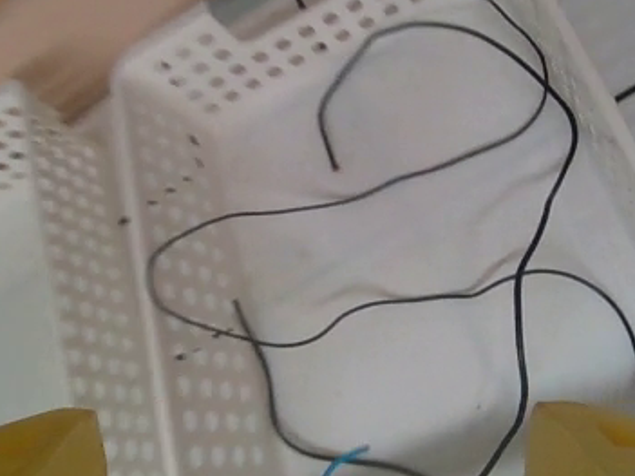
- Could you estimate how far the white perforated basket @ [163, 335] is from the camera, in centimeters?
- Depth: 31.2 centimeters.
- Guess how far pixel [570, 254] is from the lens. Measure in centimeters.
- Looks like 32.3 centimeters.
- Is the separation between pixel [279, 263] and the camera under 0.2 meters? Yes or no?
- No.
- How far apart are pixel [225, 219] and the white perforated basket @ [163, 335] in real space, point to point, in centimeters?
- It comes to 10.6 centimeters.
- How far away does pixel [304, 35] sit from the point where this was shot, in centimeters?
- Depth: 37.9 centimeters.
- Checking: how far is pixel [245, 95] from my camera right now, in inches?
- Around 16.1 inches.
